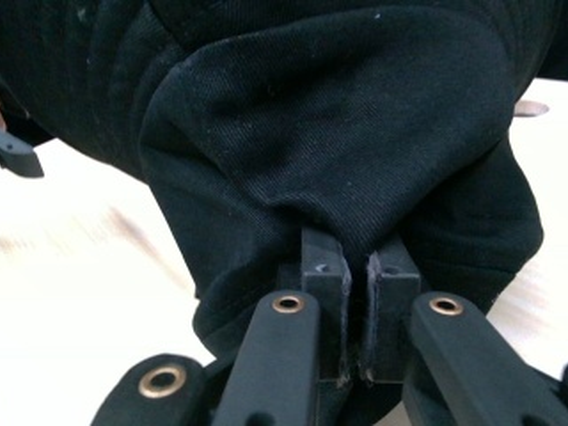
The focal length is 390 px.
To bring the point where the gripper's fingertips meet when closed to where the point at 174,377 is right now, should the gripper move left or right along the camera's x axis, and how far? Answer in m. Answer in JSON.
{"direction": "left", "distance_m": 0.031}

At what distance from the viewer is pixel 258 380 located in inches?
2.07

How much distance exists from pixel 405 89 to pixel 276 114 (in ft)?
0.10

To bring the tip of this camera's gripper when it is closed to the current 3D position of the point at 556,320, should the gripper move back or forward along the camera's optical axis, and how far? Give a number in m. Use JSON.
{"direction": "forward", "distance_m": 0.095}

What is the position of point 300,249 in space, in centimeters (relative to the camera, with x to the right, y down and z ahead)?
(0.4, 0.8, 9.0)

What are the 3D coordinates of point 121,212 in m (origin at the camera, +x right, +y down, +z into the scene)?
(-0.166, -0.001, 0.405)

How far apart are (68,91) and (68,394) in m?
0.19

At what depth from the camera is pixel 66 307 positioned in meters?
0.31

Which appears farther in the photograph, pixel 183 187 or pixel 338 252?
pixel 183 187

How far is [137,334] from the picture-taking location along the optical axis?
0.27m

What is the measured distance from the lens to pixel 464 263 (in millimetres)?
96

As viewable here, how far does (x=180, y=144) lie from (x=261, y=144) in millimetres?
24

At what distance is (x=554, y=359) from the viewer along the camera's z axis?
19.1 cm

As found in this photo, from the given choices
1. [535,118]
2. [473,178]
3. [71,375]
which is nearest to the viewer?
[473,178]

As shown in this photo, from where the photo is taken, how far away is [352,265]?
0.08 meters

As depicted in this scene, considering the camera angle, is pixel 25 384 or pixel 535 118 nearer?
pixel 25 384

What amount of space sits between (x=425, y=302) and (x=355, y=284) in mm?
18

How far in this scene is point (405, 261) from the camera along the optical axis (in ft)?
0.26

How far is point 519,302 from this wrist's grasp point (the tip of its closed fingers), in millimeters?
171

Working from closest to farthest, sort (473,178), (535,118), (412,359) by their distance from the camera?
(412,359)
(473,178)
(535,118)

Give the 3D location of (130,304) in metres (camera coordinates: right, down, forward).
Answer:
(-0.114, 0.068, 0.295)

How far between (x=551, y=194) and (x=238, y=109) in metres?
0.29

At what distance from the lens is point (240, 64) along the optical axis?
0.277ft

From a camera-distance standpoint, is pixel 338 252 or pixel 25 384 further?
pixel 25 384

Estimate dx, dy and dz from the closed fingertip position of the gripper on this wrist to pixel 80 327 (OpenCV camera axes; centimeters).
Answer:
(-16.3, 7.7, 17.7)

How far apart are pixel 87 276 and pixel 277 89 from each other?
30.7cm

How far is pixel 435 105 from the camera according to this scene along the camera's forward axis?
0.09 metres
